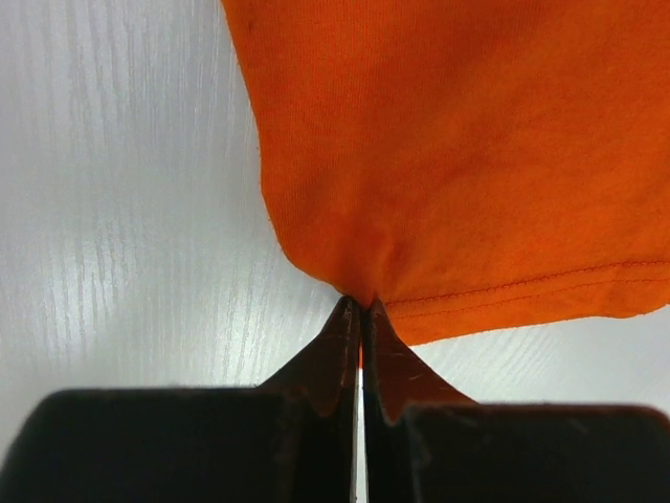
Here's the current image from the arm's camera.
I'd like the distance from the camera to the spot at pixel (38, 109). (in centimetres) 10.8 cm
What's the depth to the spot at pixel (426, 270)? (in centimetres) 14.3 cm
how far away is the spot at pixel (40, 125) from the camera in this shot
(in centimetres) 11.0 cm
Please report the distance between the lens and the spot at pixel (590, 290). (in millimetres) 152 mm
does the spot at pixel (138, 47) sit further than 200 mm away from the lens No
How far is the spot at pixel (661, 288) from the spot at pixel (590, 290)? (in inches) 1.0 in
